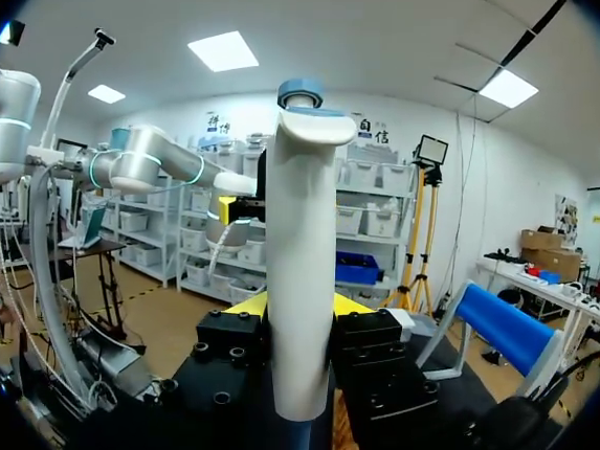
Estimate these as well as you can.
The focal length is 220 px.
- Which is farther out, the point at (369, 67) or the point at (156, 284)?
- The point at (156, 284)
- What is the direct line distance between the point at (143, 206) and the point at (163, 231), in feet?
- 1.7 feet
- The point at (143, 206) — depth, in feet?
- 7.5 feet
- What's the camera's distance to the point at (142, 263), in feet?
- 7.9 feet
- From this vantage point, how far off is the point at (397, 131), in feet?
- 7.4 feet
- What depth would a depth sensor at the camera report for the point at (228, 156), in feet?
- 6.7 feet
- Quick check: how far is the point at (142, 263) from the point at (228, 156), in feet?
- 6.3 feet
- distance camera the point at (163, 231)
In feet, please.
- 7.2 feet
